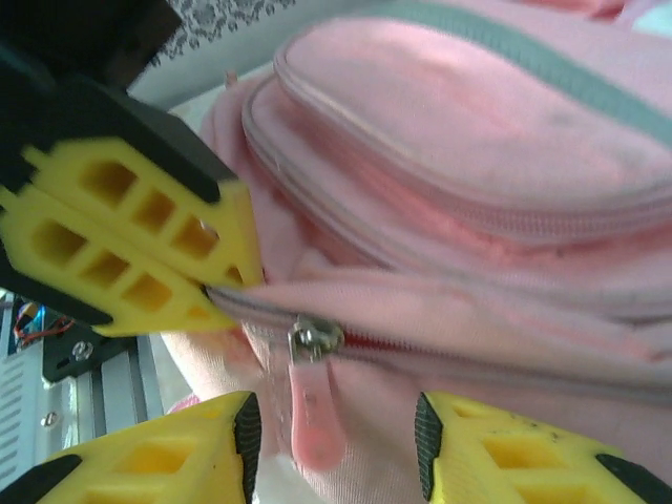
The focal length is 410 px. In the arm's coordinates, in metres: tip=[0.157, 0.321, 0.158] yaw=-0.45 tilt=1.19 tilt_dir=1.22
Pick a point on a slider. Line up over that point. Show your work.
Slider: at (315, 339)
Where the gripper would land: (358, 443)
Error right in the picture ≈ -0.006 m
Error up in the picture ≈ 0.018 m
Picture right, in the arm's axes = (cos(yaw), sin(yaw)) = (cos(-0.45), sin(-0.45)) = (0.900, -0.435)
Picture up, in the arm's axes = (-sin(yaw), cos(yaw)) = (0.435, 0.900)
Move = error right * picture right + error up * picture up = -0.006 * (0.900, -0.435) + 0.018 * (0.435, 0.900) = (0.002, 0.019) m
New position = tip + move = (0.157, 0.321) + (0.002, 0.019) = (0.159, 0.340) m
Distance to move = sqrt(0.002^2 + 0.019^2) = 0.019 m
Lined up before moving (within 0.02 m)? 0.019 < 0.02, so yes
